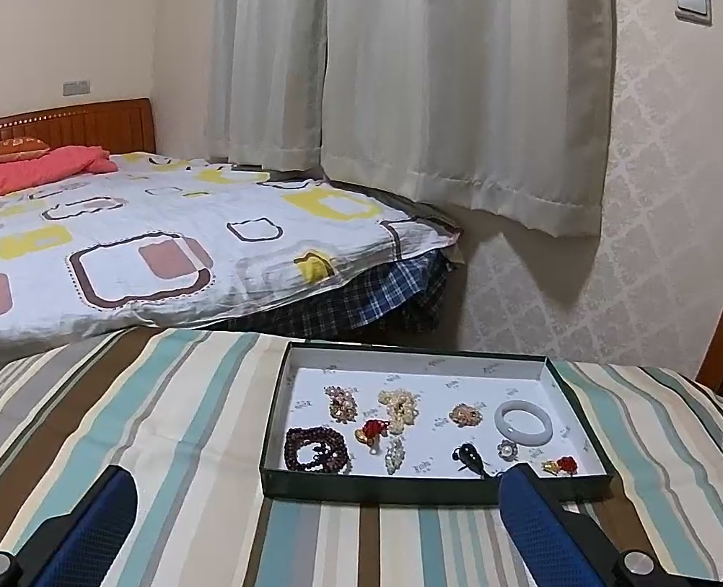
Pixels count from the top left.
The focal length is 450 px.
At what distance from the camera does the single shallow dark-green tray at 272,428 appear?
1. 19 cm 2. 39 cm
2
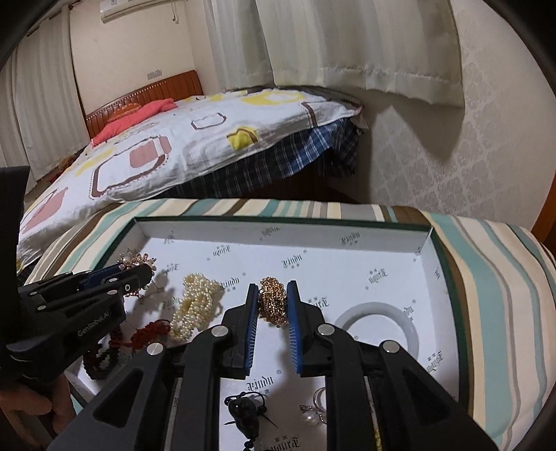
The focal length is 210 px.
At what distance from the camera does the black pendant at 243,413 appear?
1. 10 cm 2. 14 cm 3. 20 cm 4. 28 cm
1
